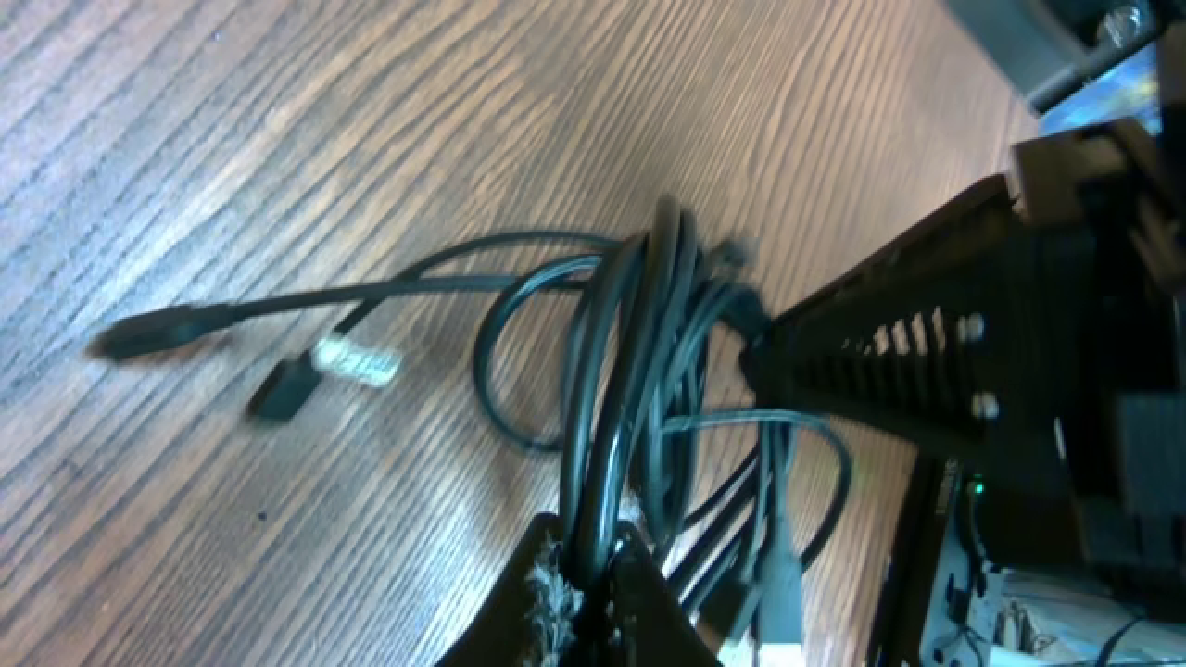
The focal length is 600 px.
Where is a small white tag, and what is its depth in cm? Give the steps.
Location: (364, 364)
Endpoints: (314, 348), (395, 372)
Size in the image = sqrt((395 - 314)^2 + (372 - 348)^2) = 84 px
True size ≈ 2.6 cm
Depth = focal length * true size / size in the image = 600 * 2.6 / 84 = 18.6 cm
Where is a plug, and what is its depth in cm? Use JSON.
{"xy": [154, 332], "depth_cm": 16.0}
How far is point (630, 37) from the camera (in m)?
0.272
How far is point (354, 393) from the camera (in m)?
0.191
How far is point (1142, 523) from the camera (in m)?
0.117
